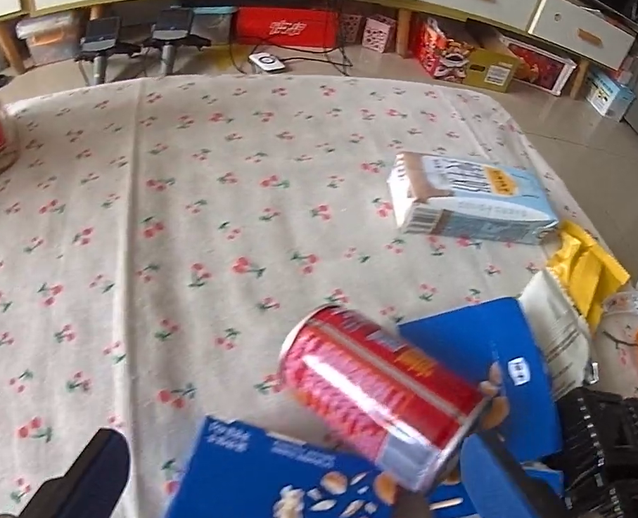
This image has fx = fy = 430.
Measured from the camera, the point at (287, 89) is 38 centimetres away.
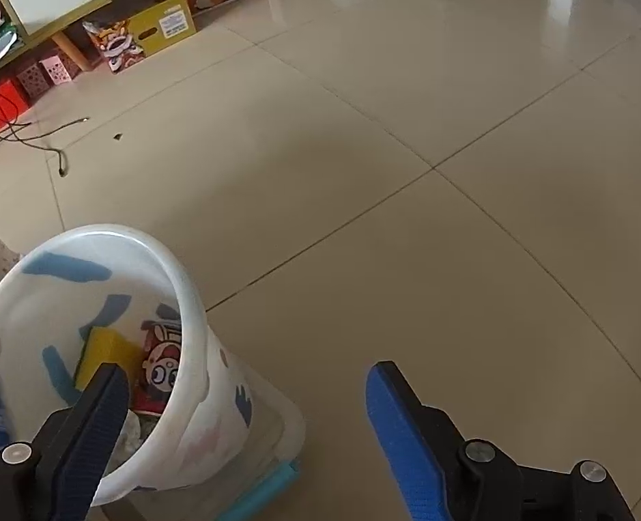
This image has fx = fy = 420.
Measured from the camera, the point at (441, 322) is 53 centimetres away.
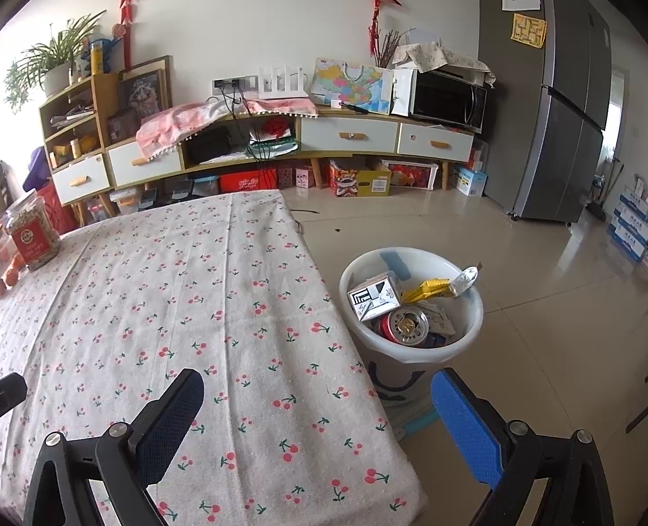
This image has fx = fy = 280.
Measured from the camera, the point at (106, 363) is 21 centimetres away.
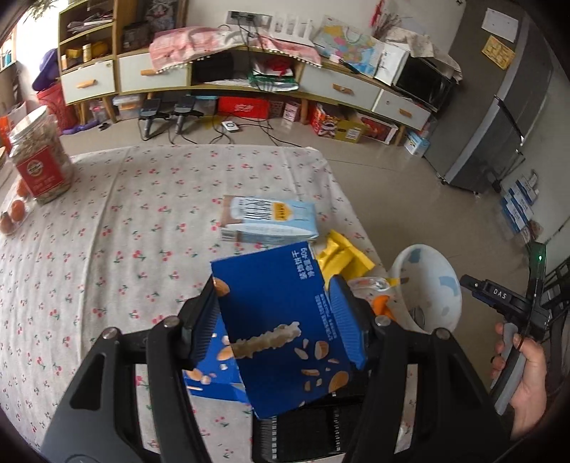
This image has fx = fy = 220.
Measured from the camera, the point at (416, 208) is 96 centimetres away.
